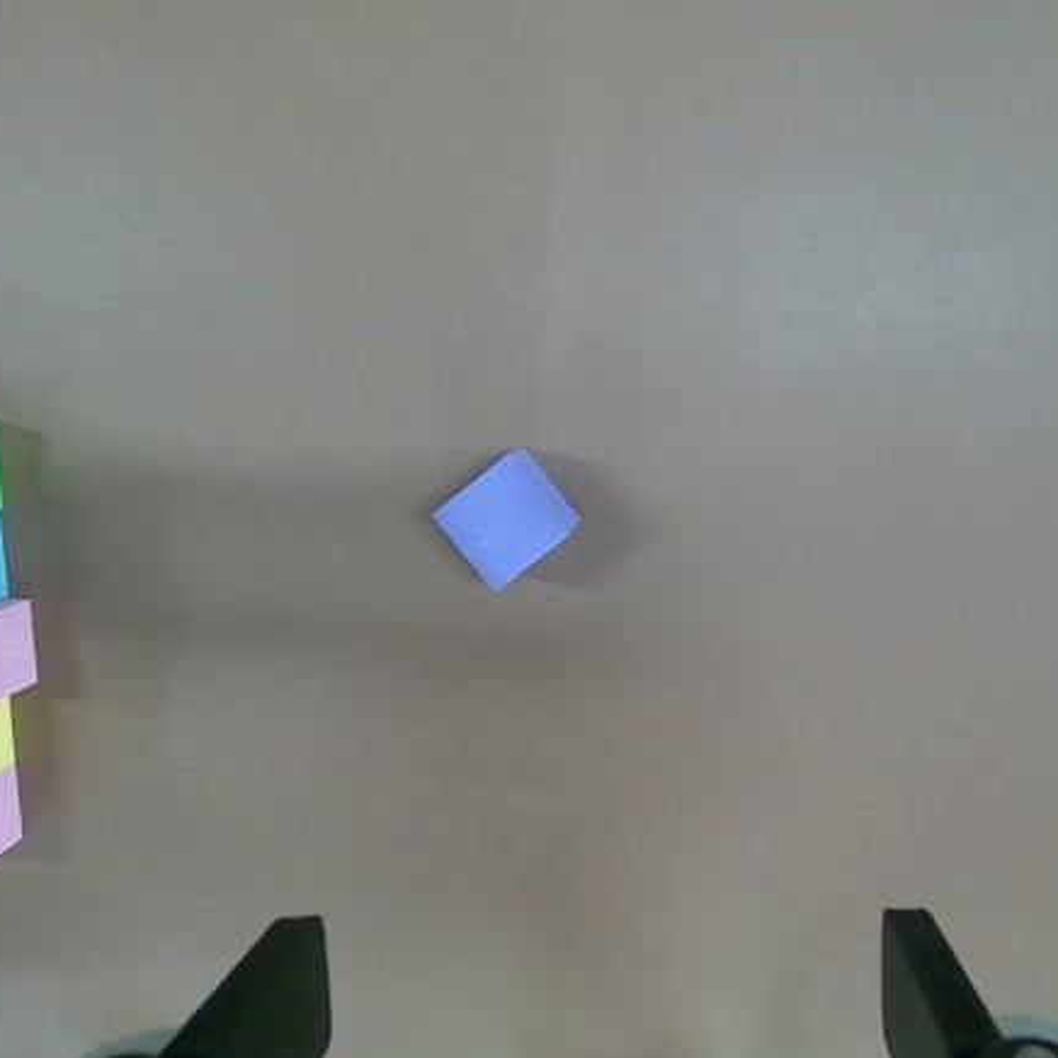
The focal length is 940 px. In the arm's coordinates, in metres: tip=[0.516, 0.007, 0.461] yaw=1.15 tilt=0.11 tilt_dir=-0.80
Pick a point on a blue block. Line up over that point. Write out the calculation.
Blue block: at (508, 515)
Going straight down, the gripper lands at: (673, 524)
Gap right in the image ≈ -0.096 m
Gap up in the image ≈ 0.014 m
Image right, in the arm's axes = (cos(yaw), sin(yaw)) = (cos(1.15), sin(1.15)) = (0.408, 0.913)
Image up, in the arm's axes = (-sin(yaw), cos(yaw)) = (-0.913, 0.408)
Move = gap right × image right + gap up × image up = -0.096 × (0.408, 0.913) + 0.014 × (-0.913, 0.408) = (-0.052, -0.082) m
Target = tip + move = (0.516, 0.007) + (-0.052, -0.082) = (0.464, -0.075) m
Distance to move = √((-0.052)² + (-0.082)²) = 0.097 m
Already lined up (within 0.02 m)? 0.097 ≥ 0.02, so no
